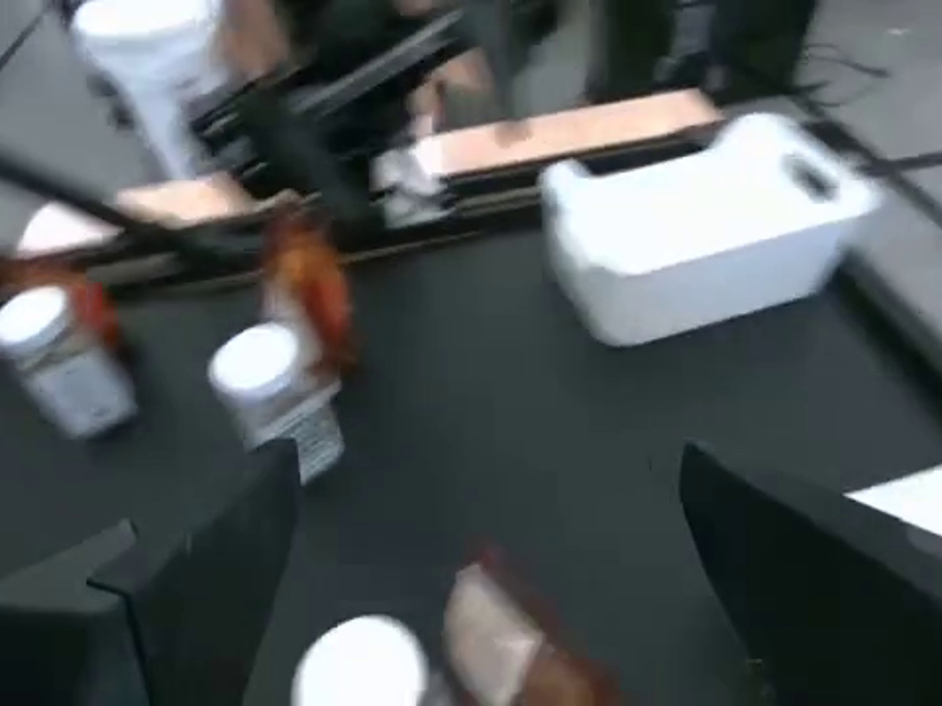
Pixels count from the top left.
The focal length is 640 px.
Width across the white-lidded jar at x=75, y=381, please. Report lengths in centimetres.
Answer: 5.4 cm
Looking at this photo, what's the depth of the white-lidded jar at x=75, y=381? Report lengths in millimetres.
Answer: 430 mm
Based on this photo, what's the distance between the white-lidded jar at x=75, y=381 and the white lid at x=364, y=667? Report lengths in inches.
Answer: 12.1 in
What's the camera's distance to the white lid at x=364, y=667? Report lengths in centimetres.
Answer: 24.1 cm
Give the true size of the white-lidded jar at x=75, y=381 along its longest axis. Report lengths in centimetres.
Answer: 11.1 cm
